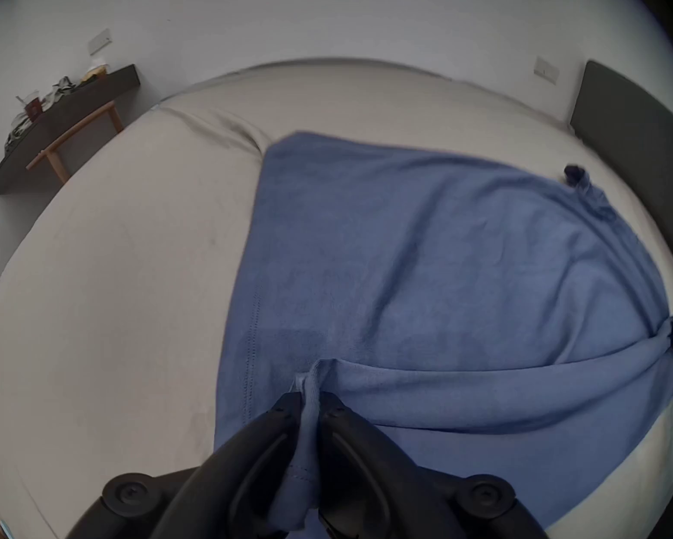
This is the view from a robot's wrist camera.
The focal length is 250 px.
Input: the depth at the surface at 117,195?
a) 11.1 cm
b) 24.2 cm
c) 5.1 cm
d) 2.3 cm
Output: b)
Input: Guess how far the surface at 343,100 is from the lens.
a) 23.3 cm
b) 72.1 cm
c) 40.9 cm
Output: c)
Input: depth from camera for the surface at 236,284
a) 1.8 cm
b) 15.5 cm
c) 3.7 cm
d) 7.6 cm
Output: b)
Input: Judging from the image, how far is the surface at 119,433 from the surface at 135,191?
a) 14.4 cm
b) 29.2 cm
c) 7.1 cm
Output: b)
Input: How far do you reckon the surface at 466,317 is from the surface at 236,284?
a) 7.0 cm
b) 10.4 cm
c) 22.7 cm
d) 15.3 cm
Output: d)
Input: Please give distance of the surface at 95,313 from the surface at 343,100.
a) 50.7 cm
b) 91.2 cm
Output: a)
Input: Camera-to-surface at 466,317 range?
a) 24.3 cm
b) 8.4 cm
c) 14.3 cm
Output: c)
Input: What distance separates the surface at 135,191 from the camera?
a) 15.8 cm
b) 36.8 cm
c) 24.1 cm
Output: c)
